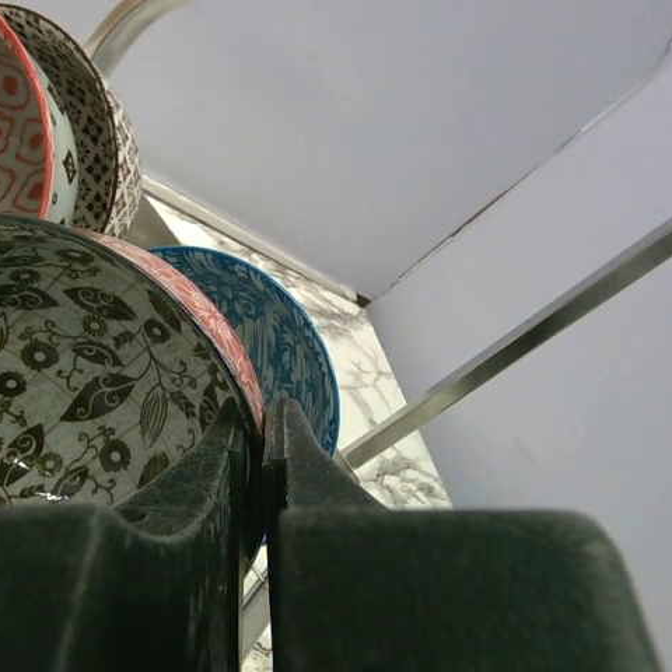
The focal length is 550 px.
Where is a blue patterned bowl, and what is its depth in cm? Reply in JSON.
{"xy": [282, 339], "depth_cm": 20.6}
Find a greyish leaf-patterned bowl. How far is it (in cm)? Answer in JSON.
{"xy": [21, 364], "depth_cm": 17.4}
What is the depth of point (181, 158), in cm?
49.1
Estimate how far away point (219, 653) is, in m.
0.070
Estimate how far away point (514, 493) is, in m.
0.522
